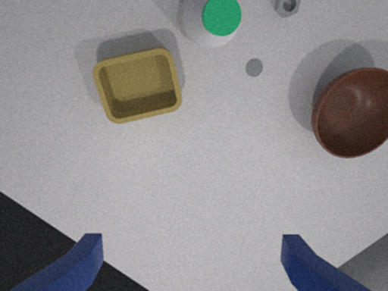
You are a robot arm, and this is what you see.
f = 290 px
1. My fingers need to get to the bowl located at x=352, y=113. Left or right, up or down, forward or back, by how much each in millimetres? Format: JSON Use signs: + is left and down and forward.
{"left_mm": -234, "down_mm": -33, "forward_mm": 288}
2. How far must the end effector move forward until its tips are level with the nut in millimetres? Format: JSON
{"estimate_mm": 242}
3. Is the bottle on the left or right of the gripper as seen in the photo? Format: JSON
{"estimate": "right"}
